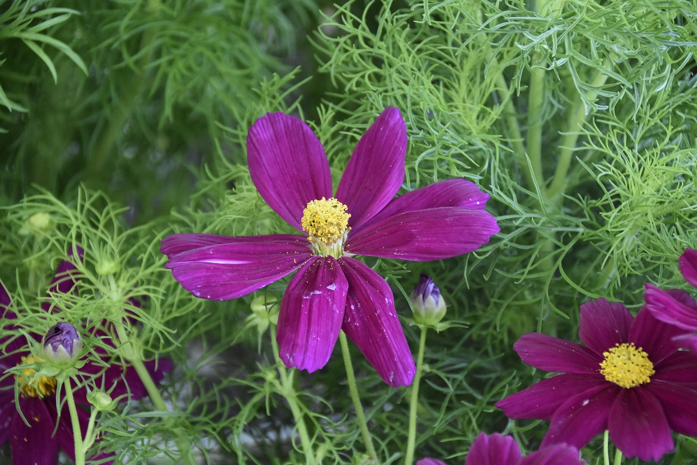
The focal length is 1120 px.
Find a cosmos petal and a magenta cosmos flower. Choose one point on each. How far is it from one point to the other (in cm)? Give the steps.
Cosmos petal: pixel (423, 234), depth ≈ 24.8 cm
Magenta cosmos flower: pixel (335, 241), depth ≈ 26.7 cm
Gap in the image plane ≈ 2.0 cm
Depth gap = 26.7 - 24.8 = 1.9 cm
Straight-line distance = sqrt(gap in the image plane^2 + depth gap^2) = sqrt(2.0^2 + 1.9^2) = 2.8 cm
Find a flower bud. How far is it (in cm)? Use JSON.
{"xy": [427, 302], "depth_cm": 25.9}
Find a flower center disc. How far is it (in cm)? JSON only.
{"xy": [325, 223], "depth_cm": 26.3}
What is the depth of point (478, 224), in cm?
24.0
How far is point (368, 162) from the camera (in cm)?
27.1
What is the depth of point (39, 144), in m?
0.379
